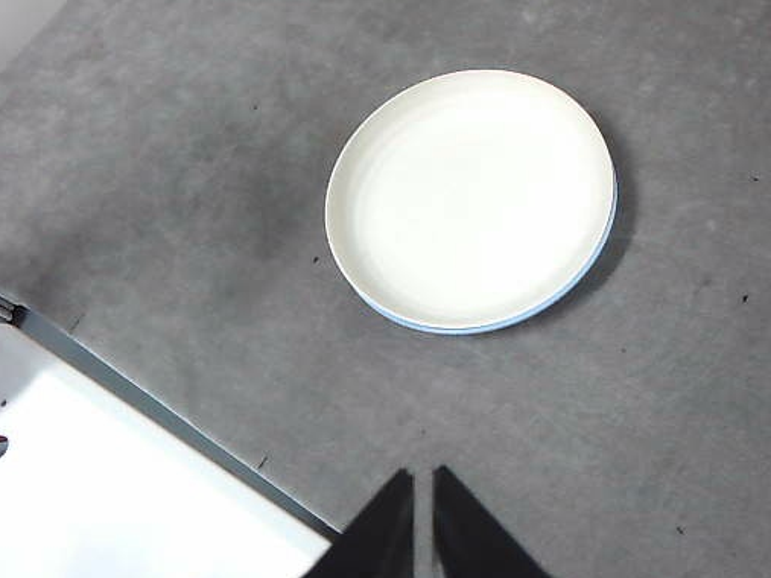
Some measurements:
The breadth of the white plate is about 20 centimeters.
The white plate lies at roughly 50 centimeters from the camera.
